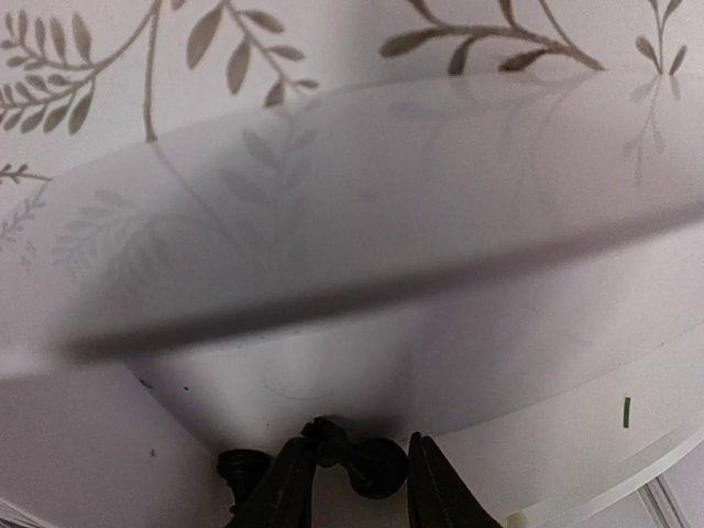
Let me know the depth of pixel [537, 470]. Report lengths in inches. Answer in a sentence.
Looking through the camera, pixel [537, 470] is about 3.4 inches away.
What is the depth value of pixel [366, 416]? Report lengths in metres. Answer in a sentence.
The distance between the lens and pixel [366, 416] is 0.089 metres.
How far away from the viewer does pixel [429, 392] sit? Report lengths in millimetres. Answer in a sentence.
Pixel [429, 392] sits 87 millimetres from the camera.
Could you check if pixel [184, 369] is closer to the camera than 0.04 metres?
No
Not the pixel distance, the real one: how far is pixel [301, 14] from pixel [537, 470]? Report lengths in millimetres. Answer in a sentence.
Going straight from pixel [301, 14] to pixel [537, 470] covers 115 millimetres.
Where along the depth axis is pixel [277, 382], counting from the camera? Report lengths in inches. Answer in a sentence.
The range from the camera to pixel [277, 382] is 2.9 inches.
